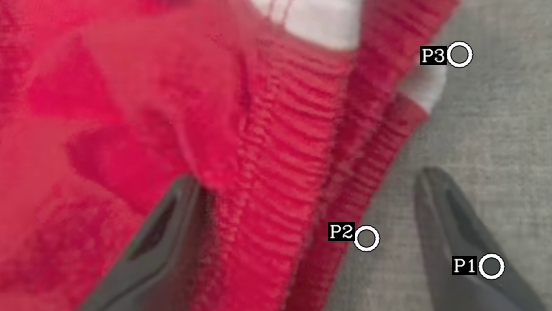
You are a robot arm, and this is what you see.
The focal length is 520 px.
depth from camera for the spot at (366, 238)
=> The camera is 11.8 cm from the spot at (366, 238).
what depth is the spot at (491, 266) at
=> Approximately 8.0 cm.
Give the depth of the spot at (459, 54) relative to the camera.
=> Roughly 13.1 cm from the viewpoint.
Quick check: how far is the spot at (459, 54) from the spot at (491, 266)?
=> Looks like 6.8 cm.
